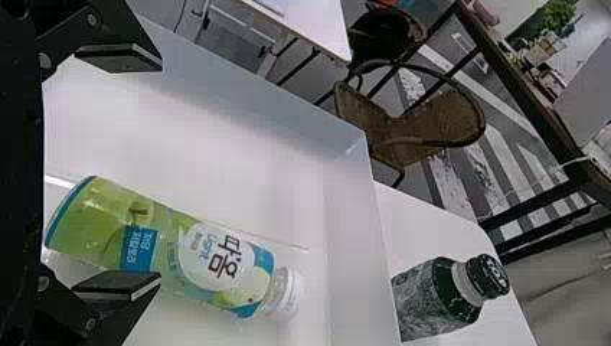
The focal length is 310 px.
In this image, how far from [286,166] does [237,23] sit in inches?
74.32

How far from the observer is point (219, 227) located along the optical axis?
0.979 feet

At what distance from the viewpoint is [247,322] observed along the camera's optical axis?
26.4 centimetres

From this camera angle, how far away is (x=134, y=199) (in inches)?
8.27

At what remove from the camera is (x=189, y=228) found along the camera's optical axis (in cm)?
21.7

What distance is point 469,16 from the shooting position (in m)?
1.454

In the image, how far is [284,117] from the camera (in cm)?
36.2

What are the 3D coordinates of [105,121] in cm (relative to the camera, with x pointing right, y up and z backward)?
(-19.1, 4.8, -29.5)

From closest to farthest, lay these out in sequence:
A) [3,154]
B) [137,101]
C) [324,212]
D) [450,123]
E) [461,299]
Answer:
[3,154] < [461,299] < [137,101] < [324,212] < [450,123]

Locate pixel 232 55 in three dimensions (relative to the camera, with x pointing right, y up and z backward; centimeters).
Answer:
(-43.8, 69.8, -186.3)

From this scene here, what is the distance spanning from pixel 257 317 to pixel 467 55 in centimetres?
198.2

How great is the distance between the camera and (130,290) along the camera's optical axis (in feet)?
0.431

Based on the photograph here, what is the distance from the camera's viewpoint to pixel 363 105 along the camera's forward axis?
1.527 meters

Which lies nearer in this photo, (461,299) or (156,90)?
(461,299)

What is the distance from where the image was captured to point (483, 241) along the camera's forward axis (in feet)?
1.920

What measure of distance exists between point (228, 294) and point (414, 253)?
1.026 feet

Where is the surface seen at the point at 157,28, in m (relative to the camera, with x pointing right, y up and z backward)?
(-0.136, 0.133, -0.285)

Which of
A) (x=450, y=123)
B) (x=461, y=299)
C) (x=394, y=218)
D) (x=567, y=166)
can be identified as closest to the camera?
(x=461, y=299)

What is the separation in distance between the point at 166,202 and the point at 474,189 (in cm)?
287.0

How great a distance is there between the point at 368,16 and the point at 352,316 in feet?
4.719

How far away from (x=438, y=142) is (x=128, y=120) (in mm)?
1102

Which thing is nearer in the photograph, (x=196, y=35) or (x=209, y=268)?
(x=209, y=268)

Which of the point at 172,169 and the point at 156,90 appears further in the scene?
the point at 156,90
